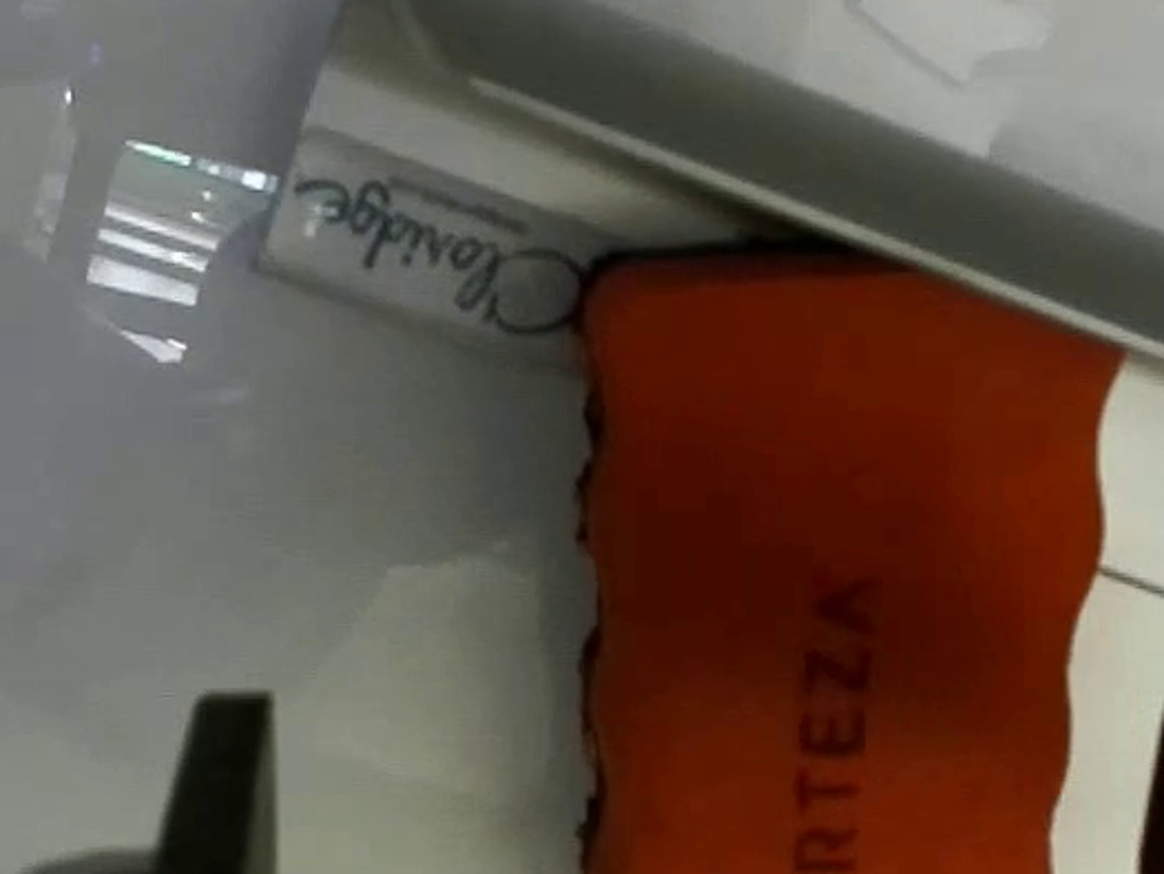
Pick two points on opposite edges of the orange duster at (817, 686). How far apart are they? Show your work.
Physical size ~ 5.3 cm
Edges: (586, 688), (1068, 684)
Size in pixels = sqrt((1068 - 586)**2 + (688 - 684)**2) = 482 px
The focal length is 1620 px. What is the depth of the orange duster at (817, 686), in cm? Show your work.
Distance from the camera = focal length * physical size / size in pixels = 1620 * 5.3 / 482 = 17.8 cm
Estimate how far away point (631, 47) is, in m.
0.138
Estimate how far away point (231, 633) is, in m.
0.211
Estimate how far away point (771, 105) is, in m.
0.140
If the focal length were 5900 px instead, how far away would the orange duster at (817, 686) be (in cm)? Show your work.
Distance from the camera = focal length * physical size / size in pixels = 5900 * 5.3 / 482 = 64.9 cm
